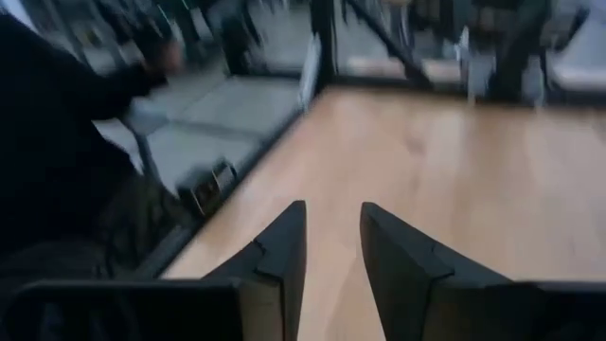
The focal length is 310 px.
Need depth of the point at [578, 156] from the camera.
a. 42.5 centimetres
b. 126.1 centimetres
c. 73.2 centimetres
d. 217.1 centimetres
a
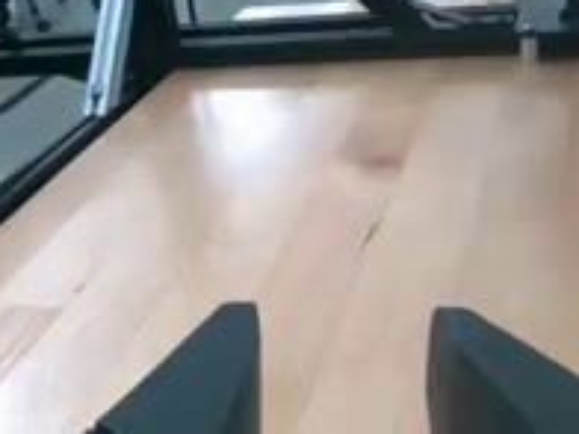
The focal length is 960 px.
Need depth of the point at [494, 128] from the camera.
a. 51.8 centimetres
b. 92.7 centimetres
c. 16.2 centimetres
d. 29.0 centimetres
a
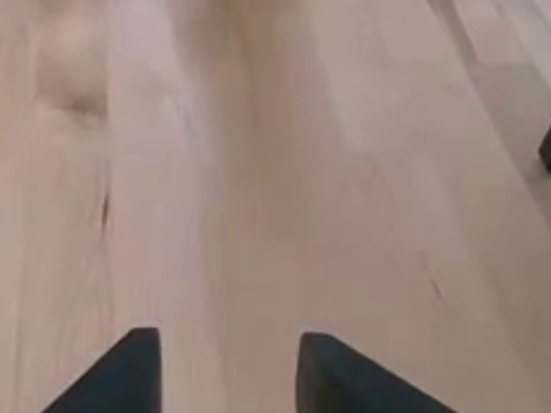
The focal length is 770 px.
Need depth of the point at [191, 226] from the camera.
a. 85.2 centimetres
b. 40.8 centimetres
b
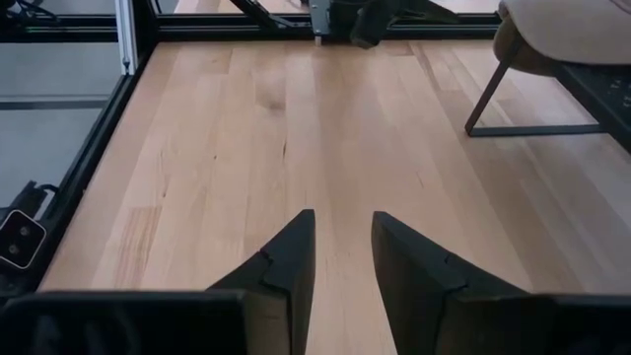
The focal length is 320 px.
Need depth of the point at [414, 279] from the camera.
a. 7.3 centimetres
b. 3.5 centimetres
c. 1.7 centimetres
a
